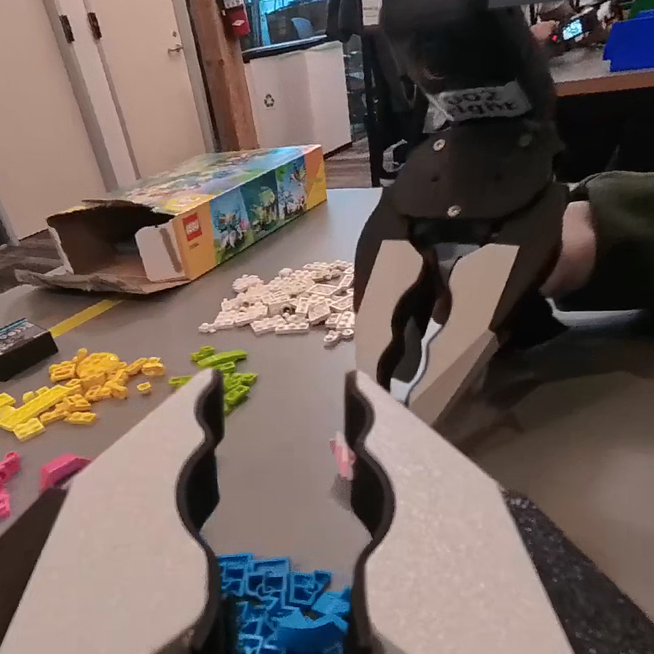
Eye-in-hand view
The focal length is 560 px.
Question: How far does the open box at column 194, row 226 lie from the point of view of this shot?
Answer: Approximately 53.1 cm.

Question: Which one is farther, camera-wise: the spot at column 575, row 353 or the spot at column 198, row 130?
Answer: Looks like the spot at column 198, row 130.

Question: i need the depth for the spot at column 476, row 70
Answer: Roughly 25.2 cm from the viewpoint.

Question: Can you see whether the spot at column 48, row 386 or the spot at column 549, row 641 is farther from the camera?
Answer: Probably the spot at column 48, row 386.

Question: distance camera the spot at column 458, row 560
Answer: Close to 7.8 cm.

Question: From the viewpoint of this shot, is the spot at column 481, row 640 under 3 cm away?
Answer: no

